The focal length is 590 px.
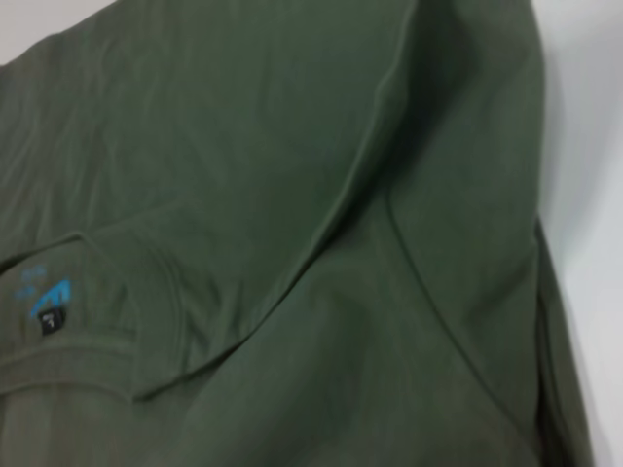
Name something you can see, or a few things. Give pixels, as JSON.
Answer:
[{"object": "shirt", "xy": [292, 195]}, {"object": "tag", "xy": [50, 319]}]

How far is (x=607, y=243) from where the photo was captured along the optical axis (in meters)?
0.214

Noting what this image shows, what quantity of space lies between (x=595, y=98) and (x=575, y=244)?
6.4cm

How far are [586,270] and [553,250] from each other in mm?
14

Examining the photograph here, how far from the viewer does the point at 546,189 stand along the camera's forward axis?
23.2 cm

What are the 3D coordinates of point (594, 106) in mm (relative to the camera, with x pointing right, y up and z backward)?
(111, 52, -238)

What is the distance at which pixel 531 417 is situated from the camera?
19.5 cm

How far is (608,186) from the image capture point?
0.728ft

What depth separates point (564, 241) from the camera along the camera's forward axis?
0.221 m

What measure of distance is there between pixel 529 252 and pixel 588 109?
70mm

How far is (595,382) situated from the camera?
0.196m

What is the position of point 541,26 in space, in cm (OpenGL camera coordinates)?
(10.1, 9.4, -26.8)

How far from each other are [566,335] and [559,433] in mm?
32

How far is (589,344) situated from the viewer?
0.202m

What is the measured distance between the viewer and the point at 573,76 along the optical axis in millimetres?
249
